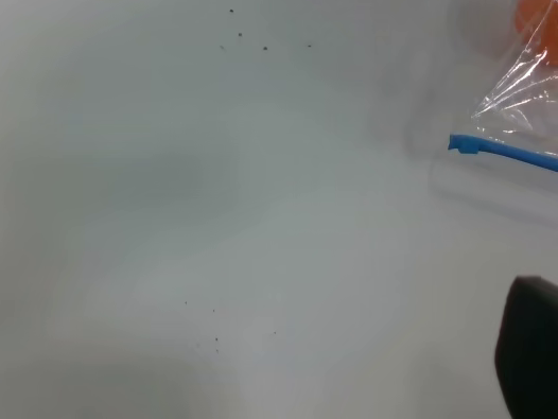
Question: How far is the blue zipper strip @ 501,152 laterally from where the fingertips are? Answer in a sentence.
Answer: Seen from the wrist camera, the blue zipper strip @ 501,152 is offset from the fingertips by 0.179 m right.

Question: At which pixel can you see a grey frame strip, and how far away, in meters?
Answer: I don't see a grey frame strip.

